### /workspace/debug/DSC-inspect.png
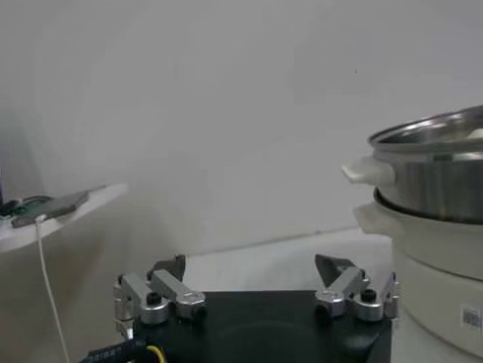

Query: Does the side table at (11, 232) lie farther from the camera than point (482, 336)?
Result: Yes.
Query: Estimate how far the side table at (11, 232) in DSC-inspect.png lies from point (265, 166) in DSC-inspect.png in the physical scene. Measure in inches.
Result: 19.0 in.
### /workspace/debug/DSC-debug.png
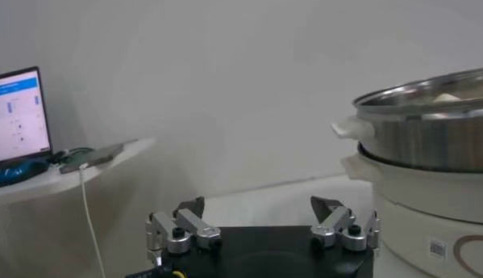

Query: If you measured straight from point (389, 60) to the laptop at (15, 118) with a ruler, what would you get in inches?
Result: 38.5 in.
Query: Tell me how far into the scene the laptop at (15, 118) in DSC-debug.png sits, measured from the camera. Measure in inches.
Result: 27.7 in.
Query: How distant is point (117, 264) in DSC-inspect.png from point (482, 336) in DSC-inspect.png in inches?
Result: 29.3 in.
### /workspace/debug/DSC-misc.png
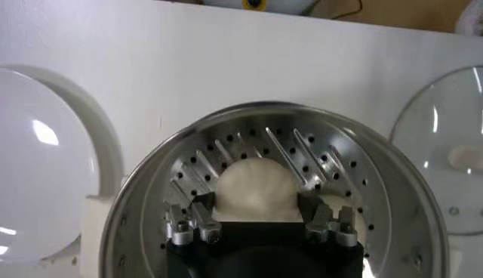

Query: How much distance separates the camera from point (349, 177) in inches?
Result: 10.7 in.
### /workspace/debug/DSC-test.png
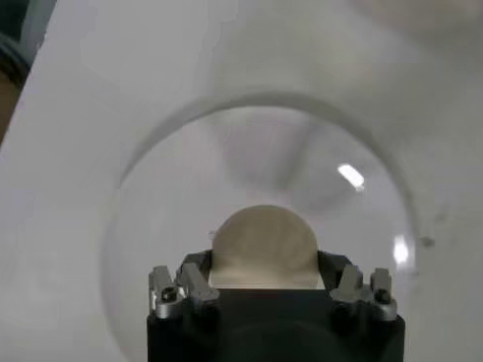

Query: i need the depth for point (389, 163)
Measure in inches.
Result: 13.9 in.
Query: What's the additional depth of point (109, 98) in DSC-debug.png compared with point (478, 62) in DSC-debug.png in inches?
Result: 6.0 in.
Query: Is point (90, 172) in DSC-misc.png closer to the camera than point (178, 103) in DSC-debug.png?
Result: Yes.
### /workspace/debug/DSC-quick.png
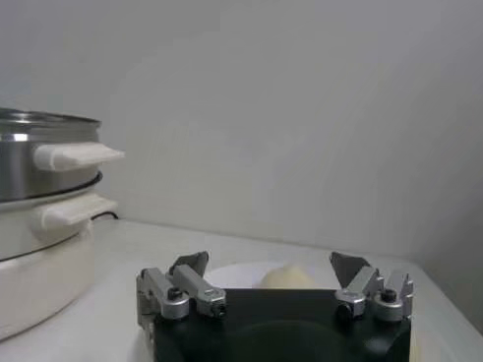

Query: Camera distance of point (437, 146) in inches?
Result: 23.1 in.
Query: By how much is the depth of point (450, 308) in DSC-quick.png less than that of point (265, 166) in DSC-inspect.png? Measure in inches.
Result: 10.2 in.
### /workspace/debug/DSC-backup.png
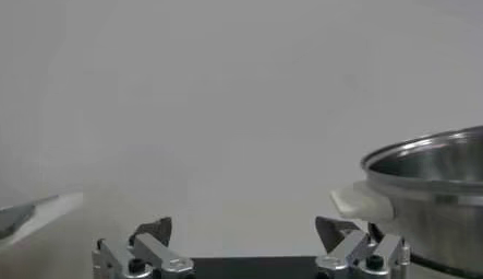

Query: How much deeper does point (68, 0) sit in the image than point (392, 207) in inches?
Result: 14.6 in.
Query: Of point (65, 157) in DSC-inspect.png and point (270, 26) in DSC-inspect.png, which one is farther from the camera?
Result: Point (65, 157) in DSC-inspect.png.
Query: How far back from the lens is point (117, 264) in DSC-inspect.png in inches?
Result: 31.8 in.
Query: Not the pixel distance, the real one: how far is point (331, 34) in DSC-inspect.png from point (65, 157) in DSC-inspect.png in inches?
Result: 26.1 in.
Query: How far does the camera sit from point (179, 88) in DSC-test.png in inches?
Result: 13.0 in.
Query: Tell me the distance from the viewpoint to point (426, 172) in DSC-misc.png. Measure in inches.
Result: 16.6 in.
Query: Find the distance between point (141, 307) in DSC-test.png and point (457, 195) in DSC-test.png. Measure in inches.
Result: 15.0 in.
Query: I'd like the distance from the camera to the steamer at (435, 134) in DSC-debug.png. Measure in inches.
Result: 10.3 in.
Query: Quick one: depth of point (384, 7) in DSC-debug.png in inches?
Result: 24.5 in.
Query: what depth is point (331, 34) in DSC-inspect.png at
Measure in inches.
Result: 25.8 in.
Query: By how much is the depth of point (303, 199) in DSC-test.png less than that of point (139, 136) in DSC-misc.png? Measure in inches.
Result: 2.3 in.
